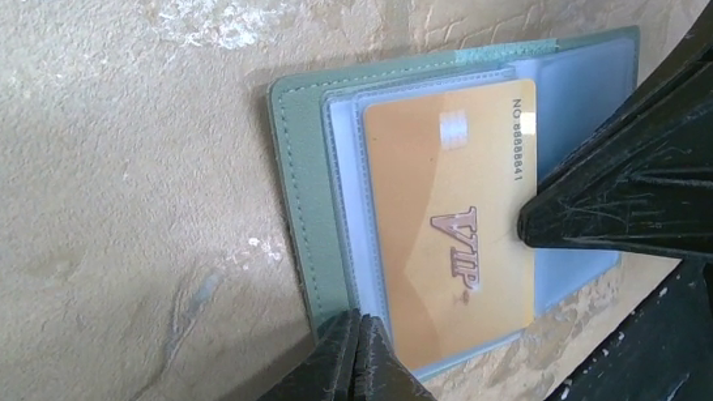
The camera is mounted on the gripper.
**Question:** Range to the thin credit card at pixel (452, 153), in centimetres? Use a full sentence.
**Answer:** Seen from the camera, the thin credit card at pixel (452, 153) lies at a depth of 14.9 centimetres.

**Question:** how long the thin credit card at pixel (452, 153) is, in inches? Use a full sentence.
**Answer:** The maximum extent of the thin credit card at pixel (452, 153) is roughly 3.3 inches.

